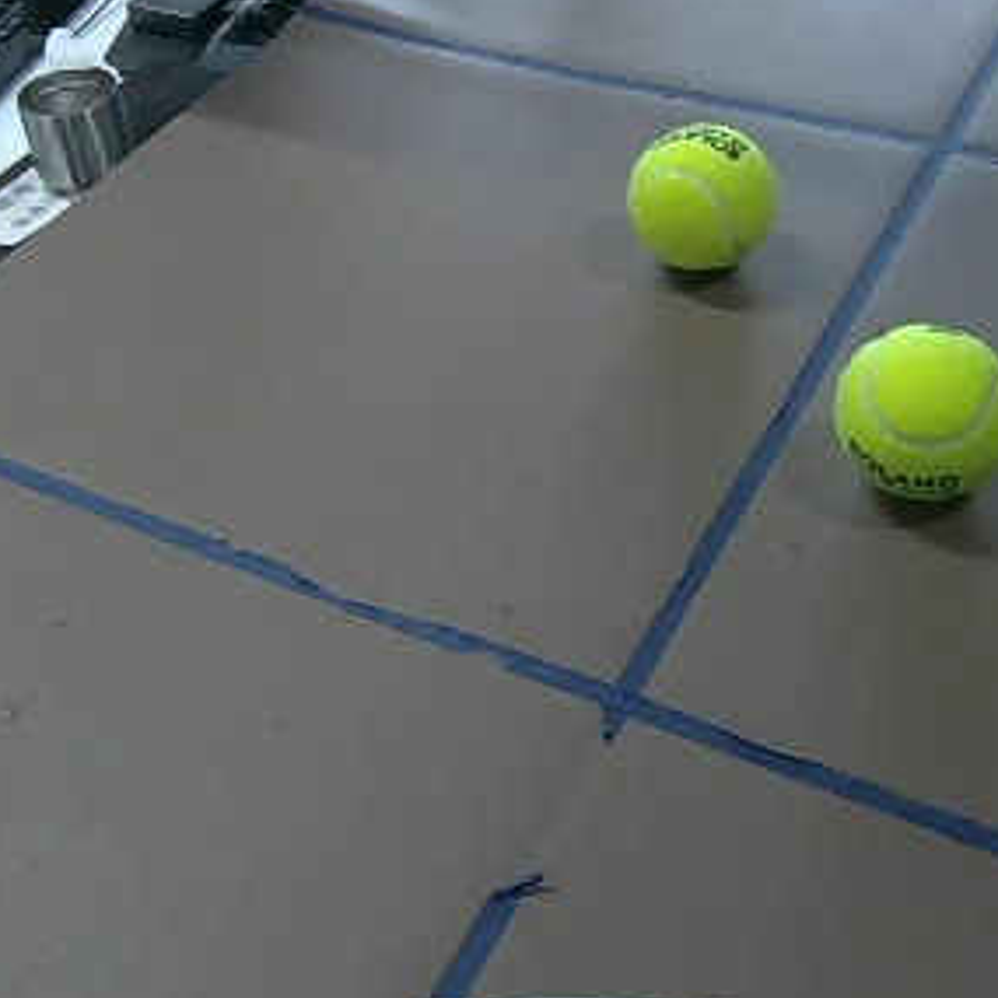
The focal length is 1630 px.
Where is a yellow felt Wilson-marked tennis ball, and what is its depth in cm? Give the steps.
Location: (922, 400)
Opposite edges: (926, 323), (926, 499)
Size in pixels = 499 − 323 = 176 px
Actual size ≈ 6.7 cm
Depth = focal length × actual size ÷ size in pixels = 1630 × 6.7 ÷ 176 = 62.1 cm
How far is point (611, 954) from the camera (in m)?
0.50
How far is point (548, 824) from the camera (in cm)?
54.1
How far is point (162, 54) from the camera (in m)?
1.13
